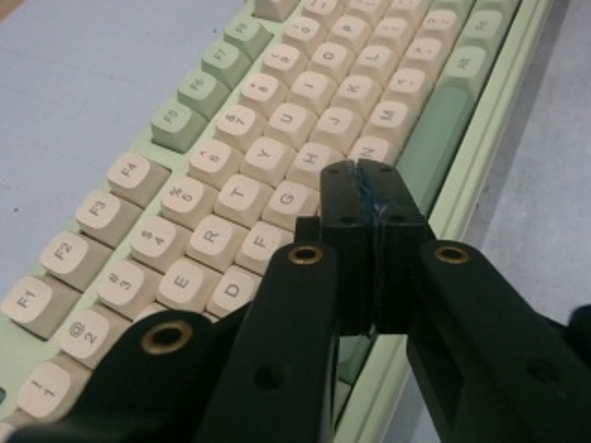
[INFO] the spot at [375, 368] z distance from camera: 11.8 centimetres
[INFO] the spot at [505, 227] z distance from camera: 14.8 centimetres
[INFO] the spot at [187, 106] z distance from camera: 17.4 centimetres
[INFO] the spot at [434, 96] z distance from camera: 15.4 centimetres
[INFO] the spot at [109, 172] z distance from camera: 16.4 centimetres
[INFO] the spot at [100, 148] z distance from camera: 23.7 centimetres
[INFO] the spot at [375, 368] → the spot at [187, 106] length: 12.8 centimetres
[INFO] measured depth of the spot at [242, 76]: 18.6 centimetres
